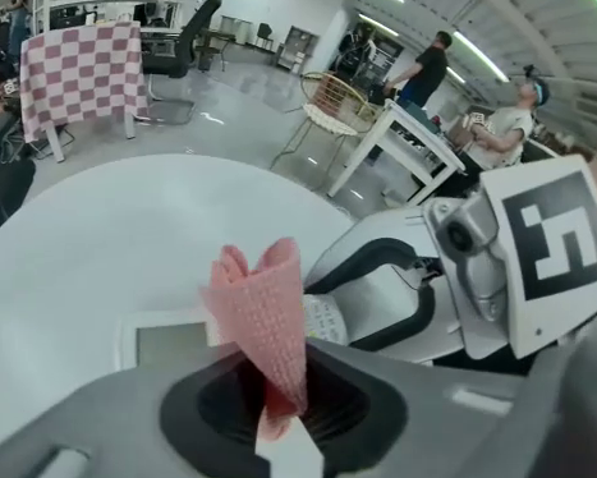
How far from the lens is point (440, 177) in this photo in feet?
3.43

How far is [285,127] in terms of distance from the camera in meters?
1.88

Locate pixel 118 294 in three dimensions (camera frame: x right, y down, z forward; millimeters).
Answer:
(-135, 41, 106)

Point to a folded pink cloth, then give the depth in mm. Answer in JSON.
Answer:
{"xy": [258, 311], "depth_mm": 66}

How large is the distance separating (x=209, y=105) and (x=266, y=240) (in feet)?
6.96

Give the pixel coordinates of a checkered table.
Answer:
[79, 70]

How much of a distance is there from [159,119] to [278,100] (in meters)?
1.63

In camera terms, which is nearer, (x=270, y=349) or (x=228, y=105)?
(x=270, y=349)

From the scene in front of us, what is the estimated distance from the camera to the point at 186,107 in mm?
1425

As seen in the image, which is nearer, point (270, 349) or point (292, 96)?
point (270, 349)

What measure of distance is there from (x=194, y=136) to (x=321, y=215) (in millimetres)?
1500

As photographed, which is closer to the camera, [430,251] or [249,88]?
[430,251]

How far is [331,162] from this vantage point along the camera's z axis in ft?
5.86

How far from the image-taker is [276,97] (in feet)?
7.61

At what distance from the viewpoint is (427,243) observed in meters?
0.12

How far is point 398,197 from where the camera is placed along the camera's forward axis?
6.328 ft

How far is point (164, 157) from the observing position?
0.638 ft

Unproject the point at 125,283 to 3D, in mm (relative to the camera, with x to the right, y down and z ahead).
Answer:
(-133, 34, 114)

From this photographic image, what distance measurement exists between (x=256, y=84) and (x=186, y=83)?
1.04 meters
